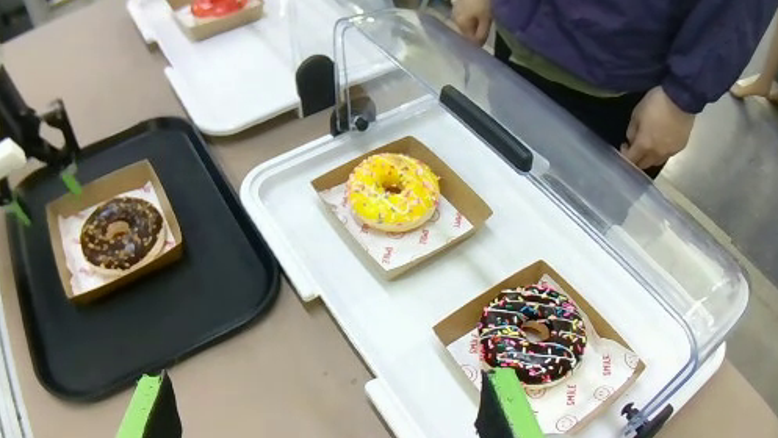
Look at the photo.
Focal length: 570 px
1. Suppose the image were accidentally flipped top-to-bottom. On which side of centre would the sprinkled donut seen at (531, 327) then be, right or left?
right
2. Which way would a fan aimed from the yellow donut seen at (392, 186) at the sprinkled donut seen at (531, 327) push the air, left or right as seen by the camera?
right
